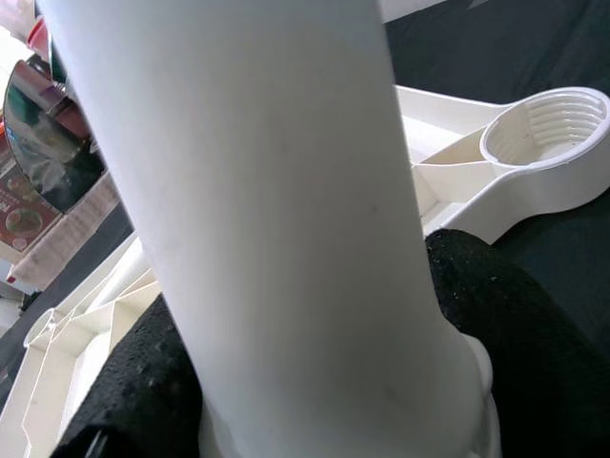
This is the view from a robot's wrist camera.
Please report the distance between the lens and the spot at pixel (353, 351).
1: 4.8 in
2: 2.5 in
2
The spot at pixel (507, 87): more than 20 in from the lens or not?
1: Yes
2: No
2
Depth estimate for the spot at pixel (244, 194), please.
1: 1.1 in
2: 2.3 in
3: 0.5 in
2
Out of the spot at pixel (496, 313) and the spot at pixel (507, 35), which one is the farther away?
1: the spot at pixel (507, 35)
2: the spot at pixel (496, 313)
1
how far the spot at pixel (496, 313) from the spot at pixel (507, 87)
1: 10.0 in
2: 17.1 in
1
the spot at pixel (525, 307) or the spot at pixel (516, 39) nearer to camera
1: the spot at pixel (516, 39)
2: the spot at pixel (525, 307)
2
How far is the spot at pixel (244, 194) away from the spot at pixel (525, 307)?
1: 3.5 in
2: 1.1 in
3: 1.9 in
3
